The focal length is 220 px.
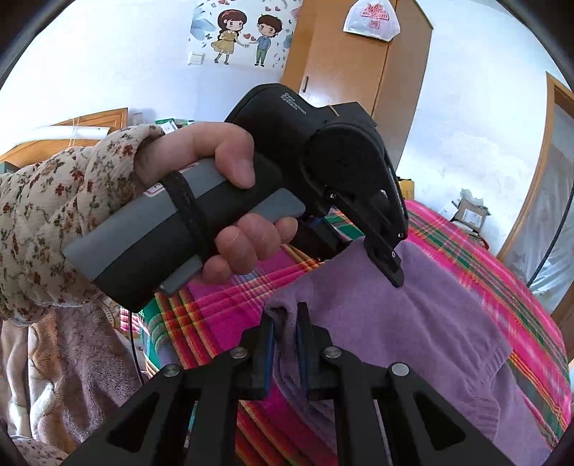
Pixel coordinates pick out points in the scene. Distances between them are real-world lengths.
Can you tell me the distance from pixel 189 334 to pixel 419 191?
1633 mm

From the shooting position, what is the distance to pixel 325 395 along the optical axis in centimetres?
6.2

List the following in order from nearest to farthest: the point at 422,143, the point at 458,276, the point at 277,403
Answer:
the point at 277,403
the point at 458,276
the point at 422,143

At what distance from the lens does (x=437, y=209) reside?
48.58 inches

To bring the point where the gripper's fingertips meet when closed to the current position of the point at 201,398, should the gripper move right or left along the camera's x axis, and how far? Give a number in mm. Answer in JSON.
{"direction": "left", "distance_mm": 26}

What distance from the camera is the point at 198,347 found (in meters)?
0.136

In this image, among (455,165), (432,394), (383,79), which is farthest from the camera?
(455,165)

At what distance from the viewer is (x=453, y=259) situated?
1.073 feet

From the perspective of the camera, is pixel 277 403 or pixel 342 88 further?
pixel 342 88

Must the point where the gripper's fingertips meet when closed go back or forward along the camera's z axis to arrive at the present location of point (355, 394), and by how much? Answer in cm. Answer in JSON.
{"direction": "back", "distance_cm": 7.7}

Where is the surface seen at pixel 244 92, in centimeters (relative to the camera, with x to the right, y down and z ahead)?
(-27.2, -109.1, 119.7)

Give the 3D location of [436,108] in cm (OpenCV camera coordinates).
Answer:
(104.3, -98.4, 99.6)

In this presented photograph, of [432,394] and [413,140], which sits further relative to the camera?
[413,140]

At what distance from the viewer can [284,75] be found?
1.217m

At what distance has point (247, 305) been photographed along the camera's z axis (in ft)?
0.575

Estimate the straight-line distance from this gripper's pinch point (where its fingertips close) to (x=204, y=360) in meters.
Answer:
0.066

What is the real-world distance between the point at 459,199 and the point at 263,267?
142.9 centimetres

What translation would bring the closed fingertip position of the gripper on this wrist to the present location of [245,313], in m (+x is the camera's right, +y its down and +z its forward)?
(-0.032, 0.012, 0.039)

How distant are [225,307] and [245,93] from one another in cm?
155.2

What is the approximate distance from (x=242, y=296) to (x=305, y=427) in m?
0.116

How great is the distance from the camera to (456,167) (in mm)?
1044

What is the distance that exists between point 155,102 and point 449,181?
6.255 feet

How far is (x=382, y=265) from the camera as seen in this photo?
0.171 m

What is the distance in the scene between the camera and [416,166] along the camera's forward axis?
127.7 centimetres

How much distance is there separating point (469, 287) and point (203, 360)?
381 millimetres

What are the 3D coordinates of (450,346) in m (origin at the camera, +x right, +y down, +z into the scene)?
(0.144, 0.082, 0.138)

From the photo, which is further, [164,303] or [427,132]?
[427,132]
